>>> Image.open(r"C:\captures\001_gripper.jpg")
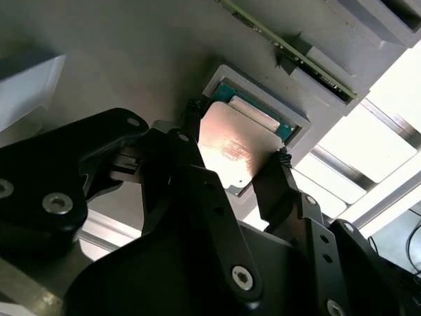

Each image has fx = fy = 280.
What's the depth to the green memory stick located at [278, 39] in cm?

11.4 cm.

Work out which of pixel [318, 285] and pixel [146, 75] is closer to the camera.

It looks like pixel [318, 285] is nearer.

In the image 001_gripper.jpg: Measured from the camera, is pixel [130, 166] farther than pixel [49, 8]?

No

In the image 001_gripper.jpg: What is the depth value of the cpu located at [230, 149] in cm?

Maybe 14.8 cm.

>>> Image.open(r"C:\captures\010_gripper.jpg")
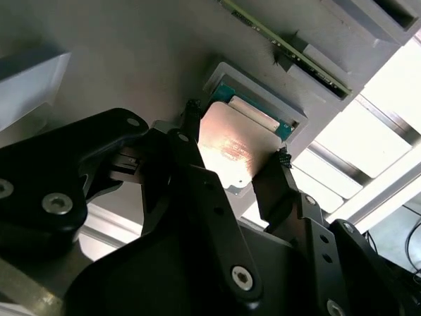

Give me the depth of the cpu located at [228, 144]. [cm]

The cpu located at [228, 144] sits about 14.5 cm away.

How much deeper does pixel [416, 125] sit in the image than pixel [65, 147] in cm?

That's about 9.0 cm.

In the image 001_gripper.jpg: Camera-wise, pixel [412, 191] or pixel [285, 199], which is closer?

That would be pixel [285, 199].

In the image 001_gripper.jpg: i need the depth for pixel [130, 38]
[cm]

I'd estimate 13.7 cm.

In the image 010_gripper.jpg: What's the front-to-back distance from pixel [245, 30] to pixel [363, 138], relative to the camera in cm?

Depth difference is 3.7 cm.

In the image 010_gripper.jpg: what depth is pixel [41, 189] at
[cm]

6.5 cm, roughly.

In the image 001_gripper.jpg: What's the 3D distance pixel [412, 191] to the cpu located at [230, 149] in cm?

I get 13.8 cm.

